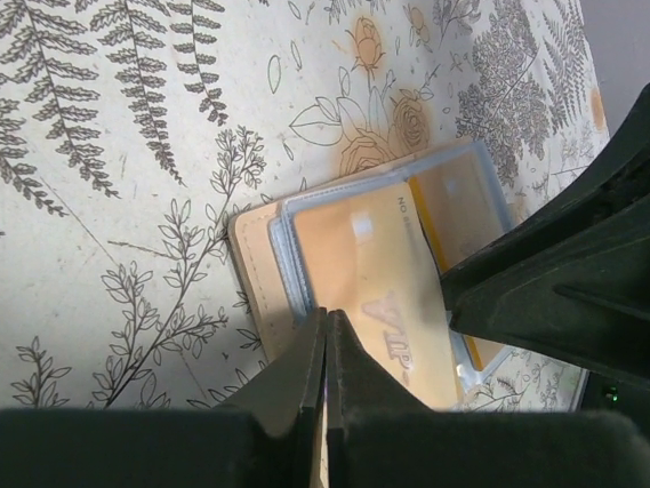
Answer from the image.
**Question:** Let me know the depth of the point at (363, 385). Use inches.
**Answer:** Around 3.4 inches.

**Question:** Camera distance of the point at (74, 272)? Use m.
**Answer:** Around 0.106 meters.

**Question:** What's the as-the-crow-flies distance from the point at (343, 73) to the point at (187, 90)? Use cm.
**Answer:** Around 6.8 centimeters.

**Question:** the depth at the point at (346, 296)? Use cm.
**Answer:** Around 15.9 centimeters.

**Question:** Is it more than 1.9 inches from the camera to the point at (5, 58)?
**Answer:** Yes.

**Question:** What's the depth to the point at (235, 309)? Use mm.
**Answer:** Around 137 millimeters.

